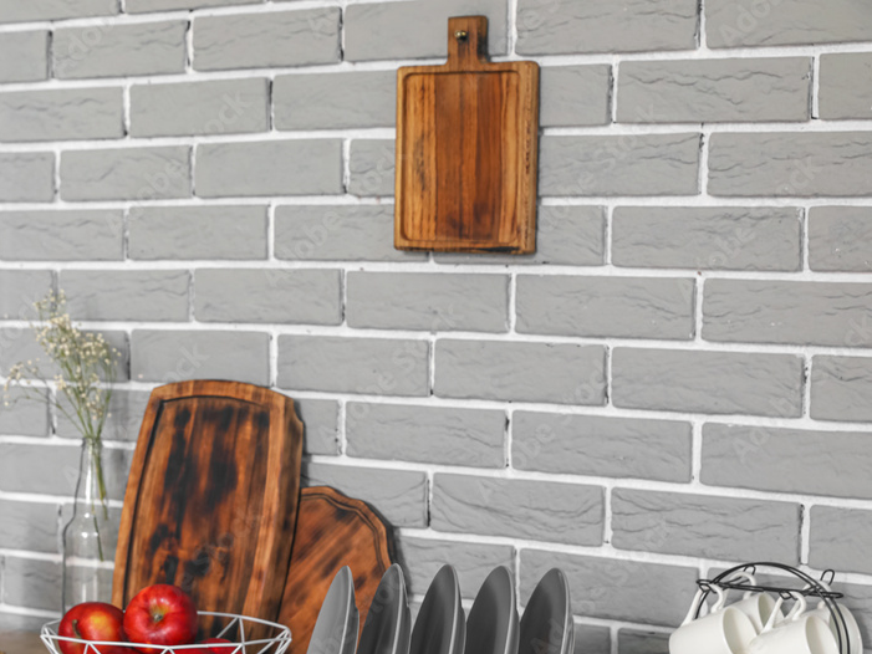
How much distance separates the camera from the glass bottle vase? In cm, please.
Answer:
217 cm
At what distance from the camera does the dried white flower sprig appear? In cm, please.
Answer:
221 cm
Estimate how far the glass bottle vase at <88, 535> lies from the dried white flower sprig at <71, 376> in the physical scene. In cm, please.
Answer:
19 cm
